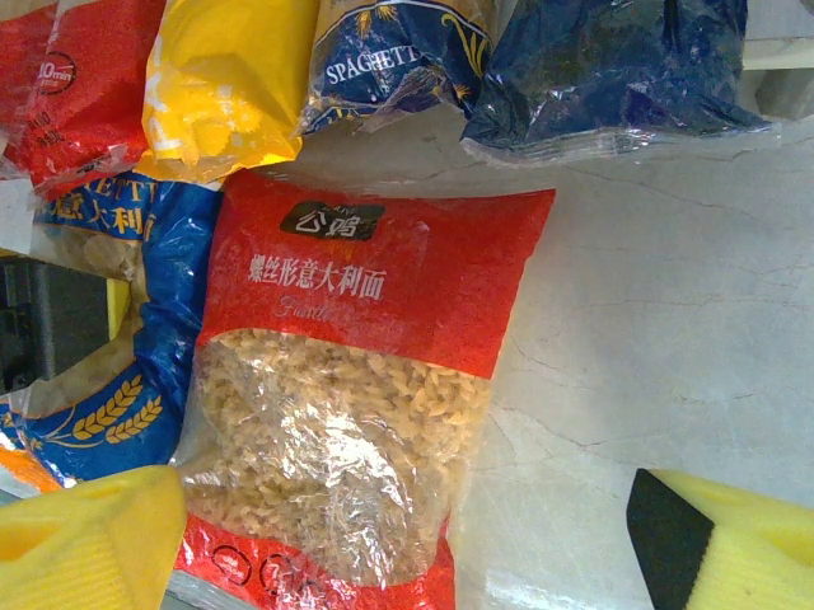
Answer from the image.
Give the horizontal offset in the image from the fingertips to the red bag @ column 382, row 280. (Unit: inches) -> Left by 0.4 in
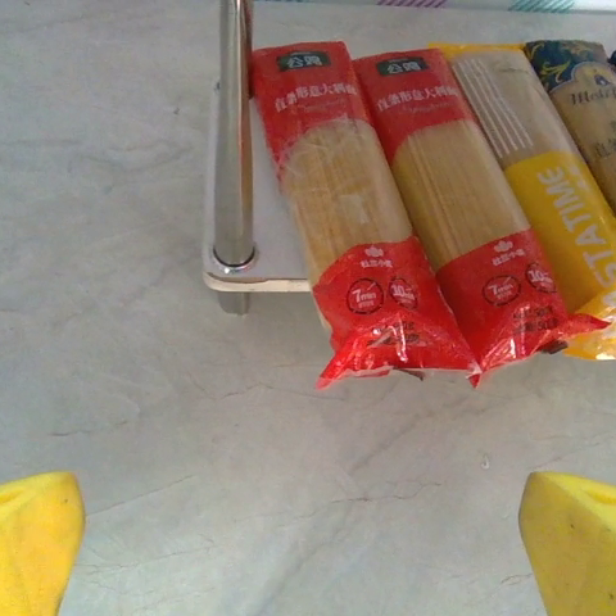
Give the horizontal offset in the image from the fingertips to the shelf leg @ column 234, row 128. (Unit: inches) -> Left by 1.1 in
